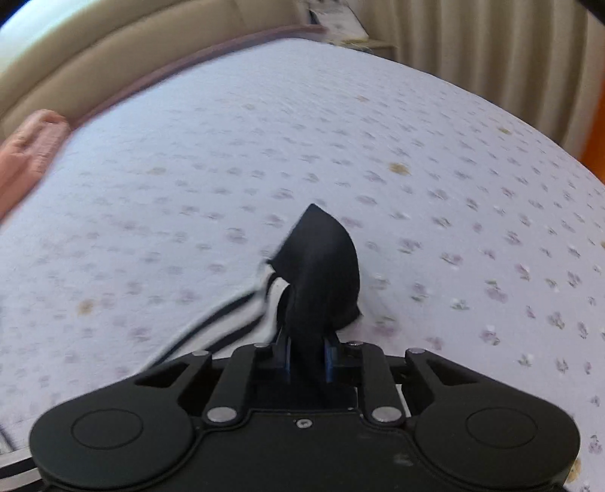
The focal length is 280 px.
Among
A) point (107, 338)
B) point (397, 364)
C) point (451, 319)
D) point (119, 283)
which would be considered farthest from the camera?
point (119, 283)

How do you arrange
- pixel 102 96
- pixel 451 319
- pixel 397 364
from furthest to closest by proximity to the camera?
pixel 102 96, pixel 451 319, pixel 397 364

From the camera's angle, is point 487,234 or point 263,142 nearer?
point 487,234

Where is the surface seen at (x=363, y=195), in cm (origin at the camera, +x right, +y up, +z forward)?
(4.6, 5.9, 22.9)

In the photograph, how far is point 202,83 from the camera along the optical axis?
604mm

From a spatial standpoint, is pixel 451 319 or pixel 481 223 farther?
pixel 481 223

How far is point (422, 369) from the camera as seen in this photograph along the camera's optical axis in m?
0.076

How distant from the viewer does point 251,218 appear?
232 mm

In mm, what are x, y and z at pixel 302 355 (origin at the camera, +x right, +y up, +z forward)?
(-3, -38, 113)

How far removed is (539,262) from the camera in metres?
0.162

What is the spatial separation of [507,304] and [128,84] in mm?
1380

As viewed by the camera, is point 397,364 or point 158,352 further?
point 158,352

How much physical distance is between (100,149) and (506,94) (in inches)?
48.06

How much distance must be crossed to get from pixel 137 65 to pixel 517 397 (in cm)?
138.2

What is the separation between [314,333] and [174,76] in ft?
3.733

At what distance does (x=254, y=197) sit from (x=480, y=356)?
21.9 centimetres

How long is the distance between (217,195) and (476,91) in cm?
107.4

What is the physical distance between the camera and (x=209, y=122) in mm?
392

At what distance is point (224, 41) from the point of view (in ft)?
2.894

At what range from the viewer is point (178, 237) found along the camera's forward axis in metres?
0.234

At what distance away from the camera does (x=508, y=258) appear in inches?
6.66

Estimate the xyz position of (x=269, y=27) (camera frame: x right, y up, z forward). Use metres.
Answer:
(-0.172, 1.045, 0.902)

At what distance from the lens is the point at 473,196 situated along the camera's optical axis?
8.30 inches
